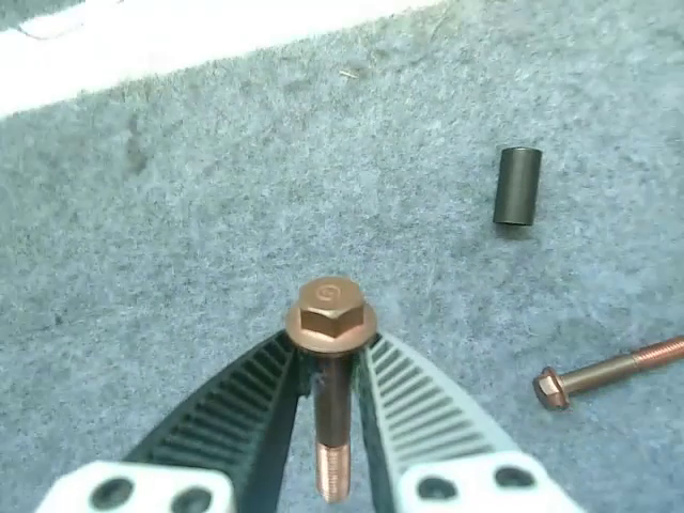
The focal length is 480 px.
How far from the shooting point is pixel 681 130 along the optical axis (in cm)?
22.0

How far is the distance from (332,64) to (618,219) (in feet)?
0.501

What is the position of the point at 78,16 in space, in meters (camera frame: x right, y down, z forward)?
(-0.132, -0.120, 0.241)

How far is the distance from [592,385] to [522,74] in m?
0.148

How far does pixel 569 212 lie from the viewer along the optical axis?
0.745ft

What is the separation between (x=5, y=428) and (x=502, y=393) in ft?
0.871

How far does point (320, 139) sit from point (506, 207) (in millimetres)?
93

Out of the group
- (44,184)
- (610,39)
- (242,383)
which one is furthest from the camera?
(44,184)

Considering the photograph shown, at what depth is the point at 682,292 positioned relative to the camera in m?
0.225

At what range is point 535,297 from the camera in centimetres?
23.1

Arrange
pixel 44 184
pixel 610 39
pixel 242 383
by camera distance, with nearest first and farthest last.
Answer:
pixel 242 383
pixel 610 39
pixel 44 184

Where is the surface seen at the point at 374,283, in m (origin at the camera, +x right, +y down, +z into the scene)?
(0.016, 0.013, 0.238)

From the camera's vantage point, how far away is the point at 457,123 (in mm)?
228

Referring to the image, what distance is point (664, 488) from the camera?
23.3 cm

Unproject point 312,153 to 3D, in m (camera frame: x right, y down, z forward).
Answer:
(-0.014, -0.051, 0.236)

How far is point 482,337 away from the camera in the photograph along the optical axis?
0.235m

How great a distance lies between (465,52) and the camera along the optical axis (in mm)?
225

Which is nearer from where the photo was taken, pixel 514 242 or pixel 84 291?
pixel 514 242

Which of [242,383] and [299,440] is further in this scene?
[299,440]

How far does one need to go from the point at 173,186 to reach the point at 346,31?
4.47 inches

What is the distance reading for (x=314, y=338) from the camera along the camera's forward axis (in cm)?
11.2

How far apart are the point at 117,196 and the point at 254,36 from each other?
106 mm

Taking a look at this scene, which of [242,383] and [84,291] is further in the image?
[84,291]
